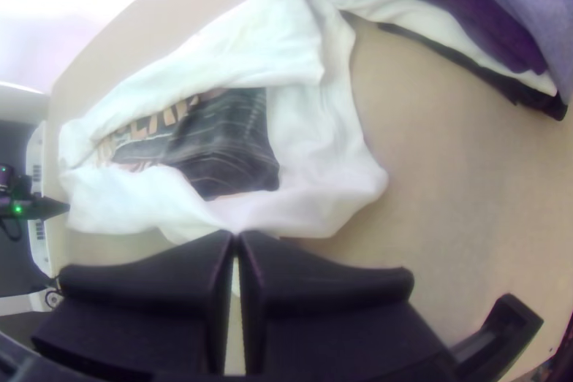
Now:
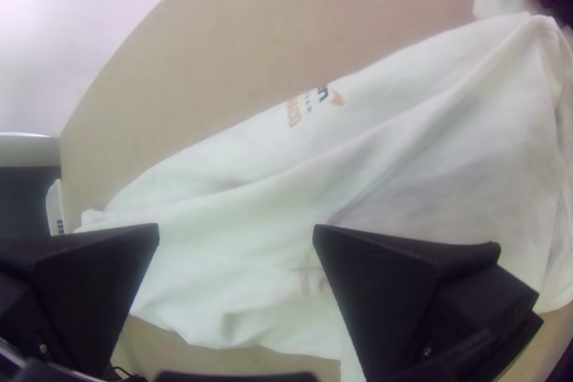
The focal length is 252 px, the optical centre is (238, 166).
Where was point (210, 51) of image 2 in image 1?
[165, 21]
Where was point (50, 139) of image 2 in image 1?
[40, 95]
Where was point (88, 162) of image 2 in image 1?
[75, 98]
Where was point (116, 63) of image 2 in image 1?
[110, 28]
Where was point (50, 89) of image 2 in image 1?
[53, 46]
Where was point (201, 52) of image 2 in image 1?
[161, 22]
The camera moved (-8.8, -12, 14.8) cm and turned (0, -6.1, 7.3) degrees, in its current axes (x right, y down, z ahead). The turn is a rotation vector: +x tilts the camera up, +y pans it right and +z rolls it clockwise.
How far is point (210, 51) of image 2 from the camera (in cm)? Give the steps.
In image 1: (165, 21)
Lens distortion: too large to triangulate
Depth: about 23.4 cm
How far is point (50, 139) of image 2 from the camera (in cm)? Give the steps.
In image 1: (40, 95)
Lens distortion: too large to triangulate
Depth: about 91.2 cm
